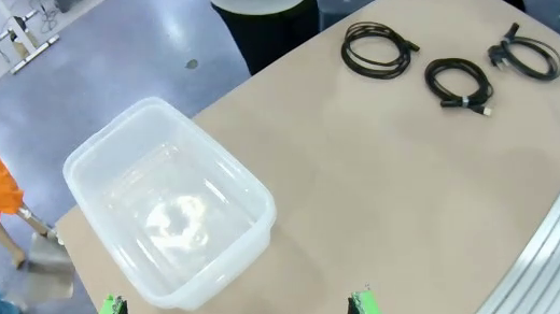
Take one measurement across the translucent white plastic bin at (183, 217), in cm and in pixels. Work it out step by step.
Real size ≈ 21.3 cm
Edge pixels: (109, 252), (229, 153)
Size in the image = √((229 − 109)² + (252 − 153)²) = 156 px
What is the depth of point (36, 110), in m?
2.46
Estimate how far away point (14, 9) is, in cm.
366.0
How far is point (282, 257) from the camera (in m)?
0.57
